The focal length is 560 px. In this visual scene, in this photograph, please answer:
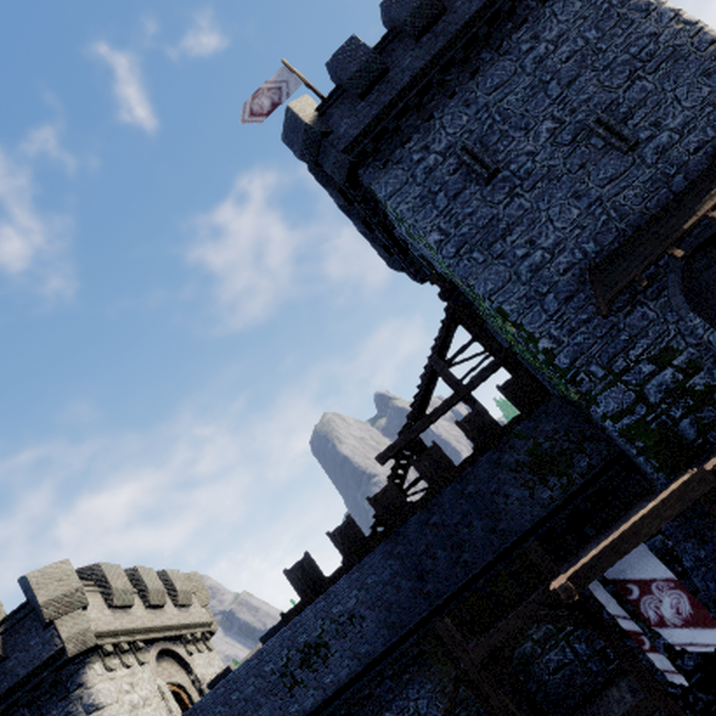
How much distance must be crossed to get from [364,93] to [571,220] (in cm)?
825

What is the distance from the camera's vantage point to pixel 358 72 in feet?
63.6

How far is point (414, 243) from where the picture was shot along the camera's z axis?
20.9 metres

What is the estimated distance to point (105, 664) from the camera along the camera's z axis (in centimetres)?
1871

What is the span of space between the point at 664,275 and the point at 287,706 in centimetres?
1724

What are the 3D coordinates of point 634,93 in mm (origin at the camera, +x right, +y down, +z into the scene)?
(8120, -7625, 16614)

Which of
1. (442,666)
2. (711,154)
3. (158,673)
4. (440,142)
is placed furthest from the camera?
(158,673)

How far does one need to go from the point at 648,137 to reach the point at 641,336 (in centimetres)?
585

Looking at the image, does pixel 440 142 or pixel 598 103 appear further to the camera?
pixel 440 142

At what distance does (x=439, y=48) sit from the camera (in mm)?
18895

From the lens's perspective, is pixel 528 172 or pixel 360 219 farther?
pixel 360 219

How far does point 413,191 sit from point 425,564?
39.5 feet

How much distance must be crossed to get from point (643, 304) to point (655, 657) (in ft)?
29.3

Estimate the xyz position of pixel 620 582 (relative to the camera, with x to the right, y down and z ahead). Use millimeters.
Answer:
(5694, 4857, 11401)

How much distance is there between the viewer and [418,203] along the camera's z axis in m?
18.5

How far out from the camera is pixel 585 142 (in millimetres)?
16831

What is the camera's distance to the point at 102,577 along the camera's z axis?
826 inches

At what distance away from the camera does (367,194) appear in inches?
802

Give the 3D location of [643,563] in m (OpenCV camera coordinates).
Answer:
(6.18, 4.44, 11.40)

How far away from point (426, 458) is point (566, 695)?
827cm

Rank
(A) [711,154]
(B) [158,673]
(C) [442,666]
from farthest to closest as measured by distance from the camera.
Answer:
(B) [158,673], (C) [442,666], (A) [711,154]

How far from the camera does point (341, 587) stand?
58.1ft

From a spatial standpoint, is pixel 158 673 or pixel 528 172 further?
pixel 158 673
